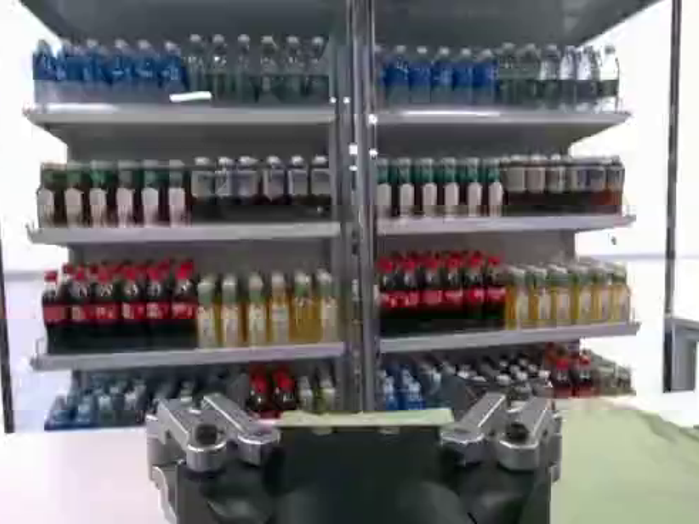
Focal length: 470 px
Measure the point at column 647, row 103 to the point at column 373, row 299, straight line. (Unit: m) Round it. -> 1.8 m
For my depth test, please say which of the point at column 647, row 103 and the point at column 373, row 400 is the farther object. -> The point at column 647, row 103
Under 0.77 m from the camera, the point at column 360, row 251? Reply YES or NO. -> NO
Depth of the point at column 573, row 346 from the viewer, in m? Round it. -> 1.8 m
